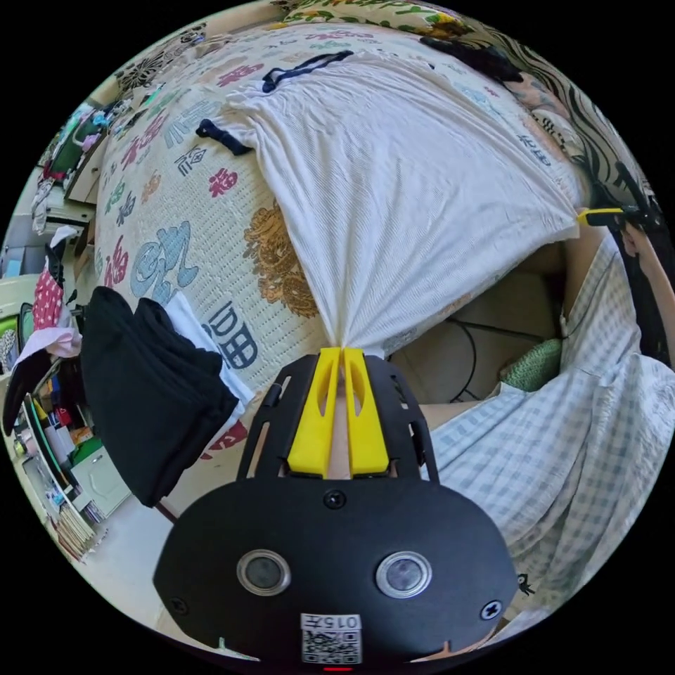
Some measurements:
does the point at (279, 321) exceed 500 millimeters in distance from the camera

No.

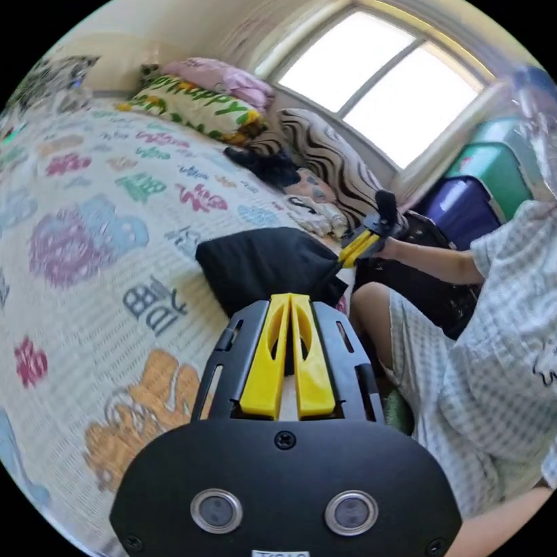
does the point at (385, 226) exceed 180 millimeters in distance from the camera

Yes.

